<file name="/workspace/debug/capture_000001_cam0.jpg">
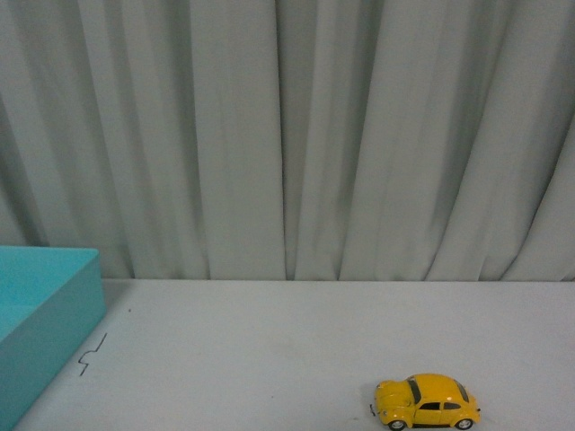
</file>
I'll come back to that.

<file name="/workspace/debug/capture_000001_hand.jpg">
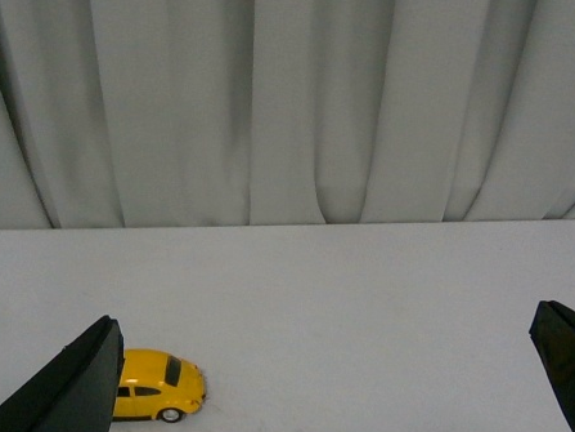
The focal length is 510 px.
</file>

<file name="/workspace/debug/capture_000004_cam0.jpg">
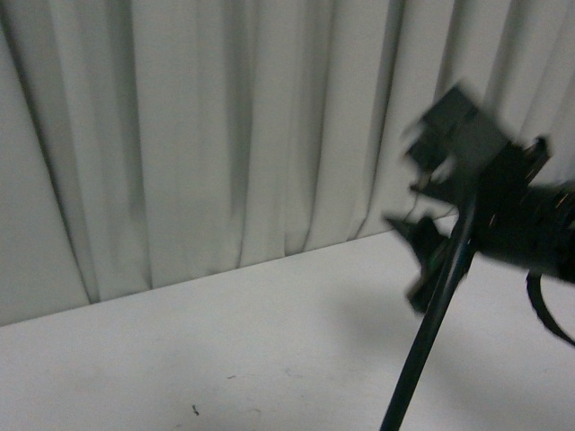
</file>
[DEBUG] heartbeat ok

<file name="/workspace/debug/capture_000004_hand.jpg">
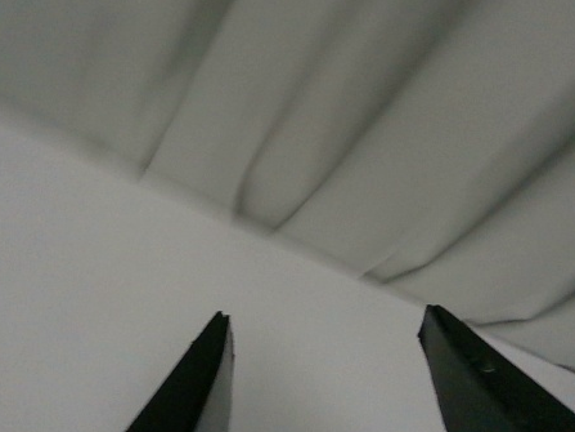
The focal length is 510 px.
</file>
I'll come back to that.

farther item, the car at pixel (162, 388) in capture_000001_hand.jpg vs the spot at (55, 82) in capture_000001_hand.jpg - The spot at (55, 82) in capture_000001_hand.jpg.
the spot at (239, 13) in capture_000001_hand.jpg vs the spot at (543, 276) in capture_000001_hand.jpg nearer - The spot at (239, 13) in capture_000001_hand.jpg.
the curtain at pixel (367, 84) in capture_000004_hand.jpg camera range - 32.2cm.
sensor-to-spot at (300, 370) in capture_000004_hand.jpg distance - 38.7cm.
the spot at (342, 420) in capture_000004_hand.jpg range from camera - 38.1cm.
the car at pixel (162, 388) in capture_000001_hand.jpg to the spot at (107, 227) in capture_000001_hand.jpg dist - 27.5cm.
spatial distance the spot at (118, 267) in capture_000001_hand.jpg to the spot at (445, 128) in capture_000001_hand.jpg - 35.5cm.
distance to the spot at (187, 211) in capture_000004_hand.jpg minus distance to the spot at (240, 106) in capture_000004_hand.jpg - 5.6cm.
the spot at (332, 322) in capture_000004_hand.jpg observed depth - 43.6cm.
